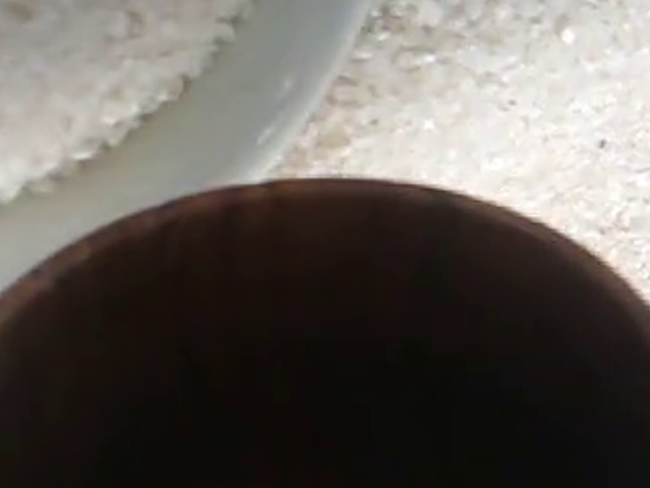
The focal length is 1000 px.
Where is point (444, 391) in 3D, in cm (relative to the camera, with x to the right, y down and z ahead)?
(1.5, 1.8, 12.3)

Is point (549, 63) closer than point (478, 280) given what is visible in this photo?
No

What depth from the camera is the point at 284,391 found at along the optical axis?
0.126 meters

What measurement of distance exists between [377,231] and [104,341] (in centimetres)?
3.3

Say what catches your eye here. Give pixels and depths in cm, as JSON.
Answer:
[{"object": "white bowl", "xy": [337, 11], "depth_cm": 15.4}, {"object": "wooden cup", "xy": [306, 458], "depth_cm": 13.1}]

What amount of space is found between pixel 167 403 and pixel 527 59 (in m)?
0.115

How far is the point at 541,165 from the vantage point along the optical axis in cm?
22.7

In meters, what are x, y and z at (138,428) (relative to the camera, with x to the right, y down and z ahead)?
(-0.022, 0.022, 0.119)

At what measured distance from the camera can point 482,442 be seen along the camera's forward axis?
4.86 inches

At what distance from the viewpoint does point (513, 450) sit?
12.1cm

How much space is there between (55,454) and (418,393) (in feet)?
0.144

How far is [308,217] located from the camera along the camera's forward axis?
0.115 metres

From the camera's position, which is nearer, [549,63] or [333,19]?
[333,19]

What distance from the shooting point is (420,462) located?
12.9cm

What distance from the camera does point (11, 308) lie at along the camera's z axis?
101 mm

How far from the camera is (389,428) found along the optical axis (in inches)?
5.04

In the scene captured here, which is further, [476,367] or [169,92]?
[169,92]

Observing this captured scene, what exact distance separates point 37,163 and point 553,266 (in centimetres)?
8.9
